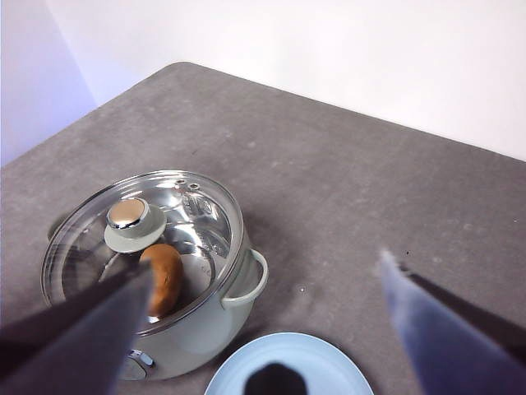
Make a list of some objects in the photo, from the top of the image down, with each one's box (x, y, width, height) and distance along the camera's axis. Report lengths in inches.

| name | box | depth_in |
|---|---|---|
| glass pot lid | [41, 170, 202, 164] | 20.8 |
| electric cooking pot | [41, 170, 227, 210] | 20.7 |
| light blue plate | [205, 332, 168, 63] | 17.5 |

